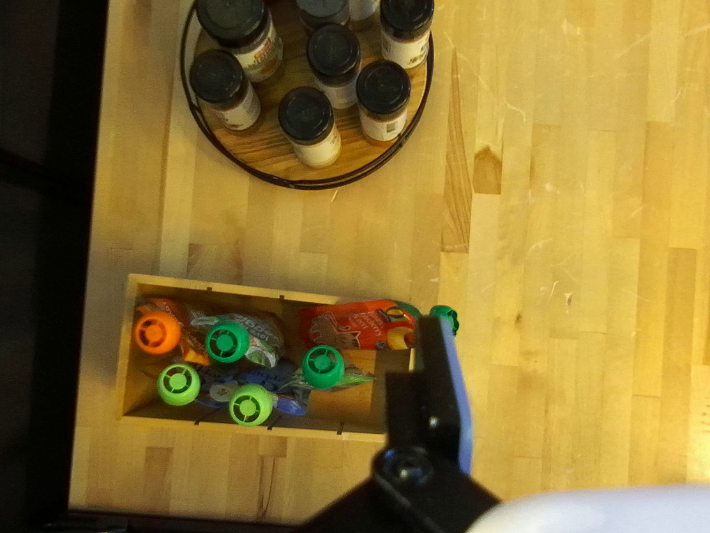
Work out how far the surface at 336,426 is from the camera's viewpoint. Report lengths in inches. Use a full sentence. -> The surface at 336,426 sits 24.5 in from the camera.
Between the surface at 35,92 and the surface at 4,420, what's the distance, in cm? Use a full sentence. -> The vector from the surface at 35,92 to the surface at 4,420 has a length of 41.3 cm.
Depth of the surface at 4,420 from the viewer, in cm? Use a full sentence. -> The depth of the surface at 4,420 is 79.4 cm.
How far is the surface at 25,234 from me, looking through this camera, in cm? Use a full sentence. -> The surface at 25,234 lies at roughly 83.6 cm from the camera.
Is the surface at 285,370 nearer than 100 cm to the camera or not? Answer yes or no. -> yes
